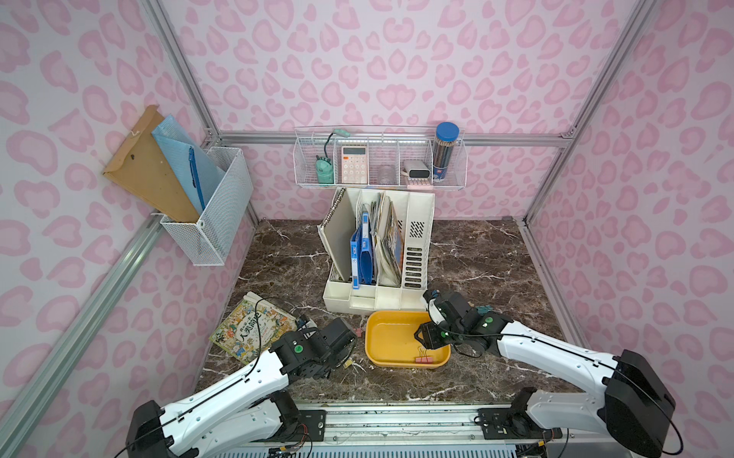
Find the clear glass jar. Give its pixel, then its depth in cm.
(386, 174), 97.2 cm
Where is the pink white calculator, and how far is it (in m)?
(354, 163), 0.968 m
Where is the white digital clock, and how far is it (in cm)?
(415, 170), 90.1 cm
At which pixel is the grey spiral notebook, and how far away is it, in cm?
(336, 227), 83.1 cm
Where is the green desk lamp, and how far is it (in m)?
(324, 168), 0.924 m
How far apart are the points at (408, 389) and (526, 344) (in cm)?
40.6
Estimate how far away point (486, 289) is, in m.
1.01
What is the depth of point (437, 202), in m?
1.20
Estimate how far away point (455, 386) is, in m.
0.81
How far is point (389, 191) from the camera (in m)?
0.95
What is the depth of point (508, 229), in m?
1.20
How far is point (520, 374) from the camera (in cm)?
83.0
